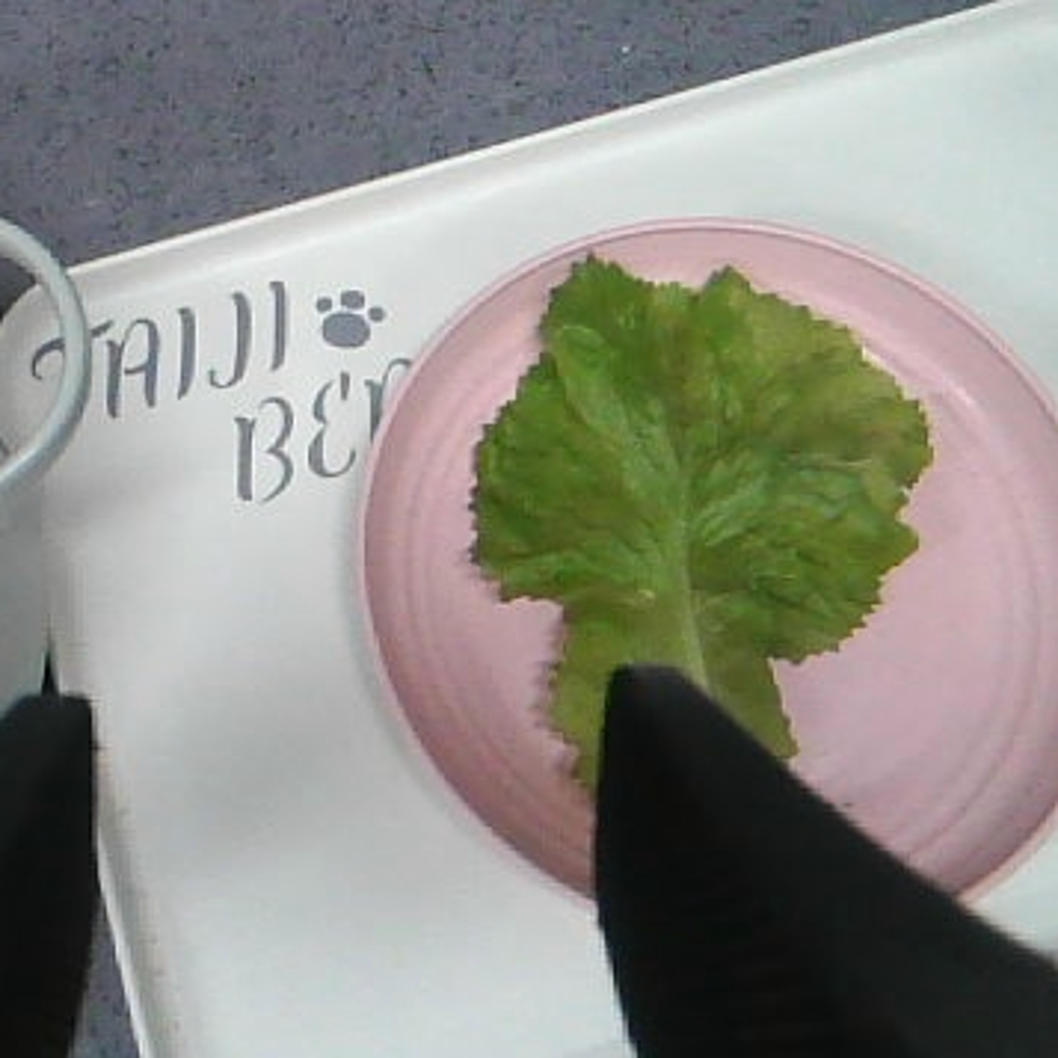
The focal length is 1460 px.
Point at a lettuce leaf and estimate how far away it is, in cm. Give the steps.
Location: (700, 469)
Edges: (483, 436), (854, 627)
Span in the image = √((854 - 483)² + (627 - 436)²) = 417 px
Real span ≈ 11.2 cm
Distance from the camera = focal length · real span / span in the image = 1460 · 11.2 / 417 = 39.2 cm
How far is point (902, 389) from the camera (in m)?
0.422
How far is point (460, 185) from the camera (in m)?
0.454
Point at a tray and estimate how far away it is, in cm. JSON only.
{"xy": [368, 997], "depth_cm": 36.5}
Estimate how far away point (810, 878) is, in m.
0.085
